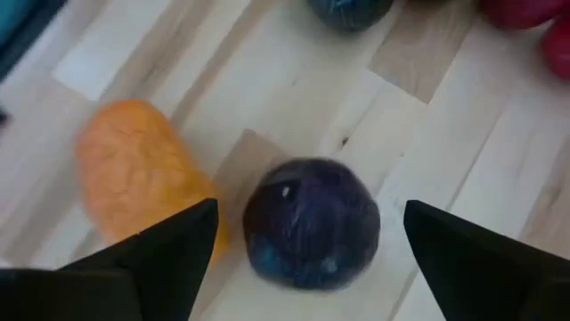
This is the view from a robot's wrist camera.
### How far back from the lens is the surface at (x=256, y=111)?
About 0.18 meters.

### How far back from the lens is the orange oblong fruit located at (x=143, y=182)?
About 0.12 meters.

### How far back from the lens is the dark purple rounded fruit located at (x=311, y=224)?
About 0.12 meters.

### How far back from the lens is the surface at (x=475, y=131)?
About 0.18 meters.

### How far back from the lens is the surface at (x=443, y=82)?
About 0.19 meters.

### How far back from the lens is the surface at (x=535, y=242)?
About 0.17 meters.

